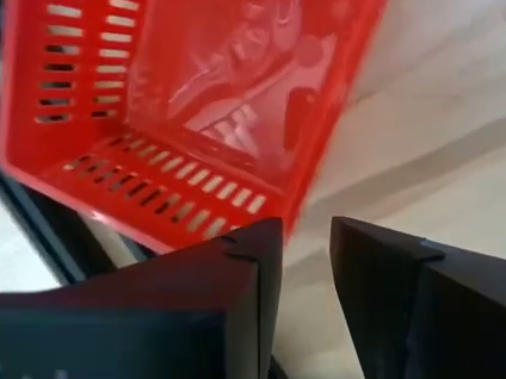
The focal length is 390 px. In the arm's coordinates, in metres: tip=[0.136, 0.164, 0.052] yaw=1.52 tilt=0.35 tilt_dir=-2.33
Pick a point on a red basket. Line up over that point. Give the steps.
Red basket: pixel (181, 50)
Spot straight below the gripper: (335, 192)
Offset right in the image ~ -0.068 m
Offset up in the image ~ 0.064 m
Image right, in the arm's axes = (cos(yaw), sin(yaw)) = (cos(1.52), sin(1.52)) = (0.051, 0.999)
Image up, in the arm's axes = (-sin(yaw), cos(yaw)) = (-0.999, 0.051)
Move = offset right * image right + offset up * image up = -0.068 * (0.051, 0.999) + 0.064 * (-0.999, 0.051) = (-0.067, -0.065) m
Goal = tip + move = (0.136, 0.164) + (-0.067, -0.065) = (0.069, 0.099) m
Length of the move = sqrt((-0.067)**2 + (-0.065)**2) = 0.093 m
Already lined up (within 0.02 m)? 0.093 >= 0.02, so no
